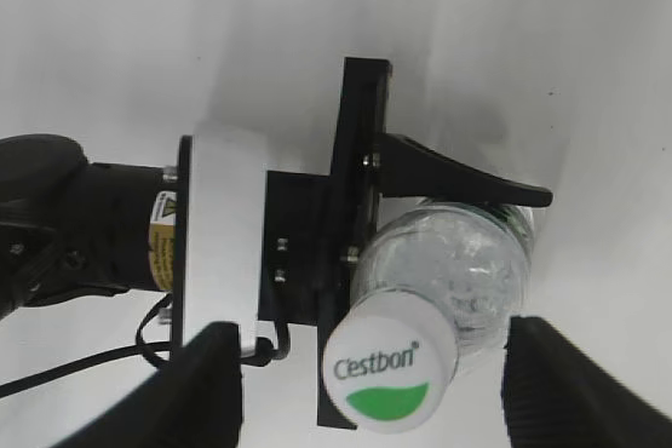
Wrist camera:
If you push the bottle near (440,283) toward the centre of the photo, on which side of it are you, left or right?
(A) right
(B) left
(A)
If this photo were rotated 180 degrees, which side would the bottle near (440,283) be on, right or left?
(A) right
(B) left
(B)
